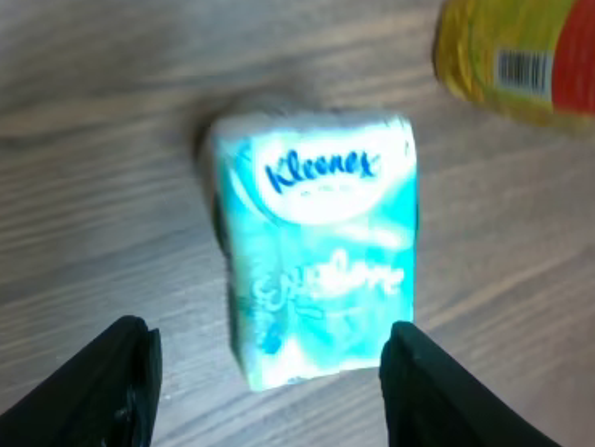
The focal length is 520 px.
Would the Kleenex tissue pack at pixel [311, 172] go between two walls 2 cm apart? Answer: nope
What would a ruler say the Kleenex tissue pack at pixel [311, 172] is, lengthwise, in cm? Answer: 7.3
